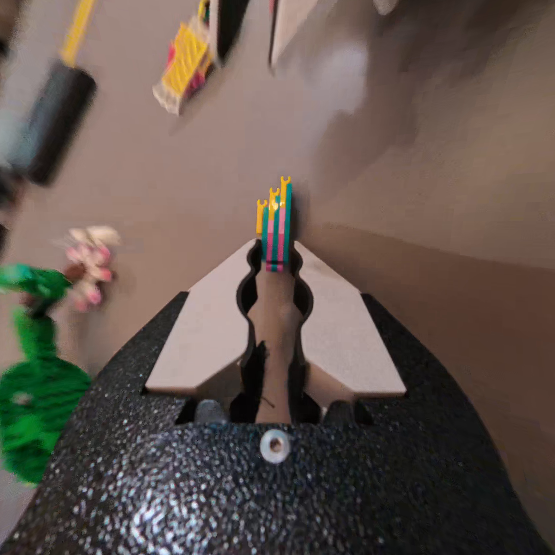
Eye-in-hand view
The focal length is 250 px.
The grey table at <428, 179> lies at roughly 134 mm from the camera.
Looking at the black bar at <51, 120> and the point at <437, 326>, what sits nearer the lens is the point at <437, 326>.
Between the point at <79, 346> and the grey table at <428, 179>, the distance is 299 mm.
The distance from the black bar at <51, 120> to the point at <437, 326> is 383 mm.
